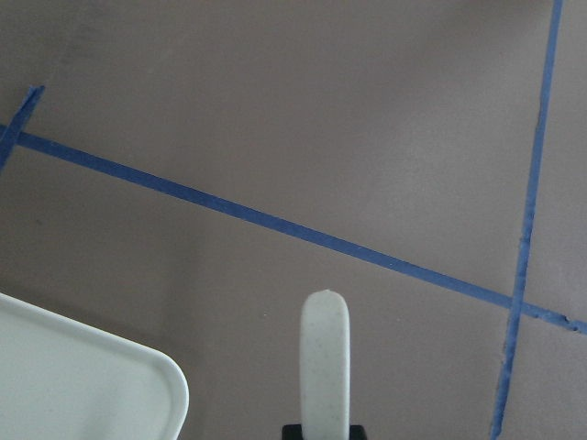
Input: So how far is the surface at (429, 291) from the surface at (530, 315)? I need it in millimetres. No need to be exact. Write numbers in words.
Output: Ninety-two millimetres
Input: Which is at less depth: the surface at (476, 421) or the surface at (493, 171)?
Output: The surface at (476, 421)
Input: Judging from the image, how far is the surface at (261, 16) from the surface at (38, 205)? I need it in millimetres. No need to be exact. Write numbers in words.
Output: Two hundred twenty-five millimetres
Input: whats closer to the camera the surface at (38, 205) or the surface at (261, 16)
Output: The surface at (38, 205)
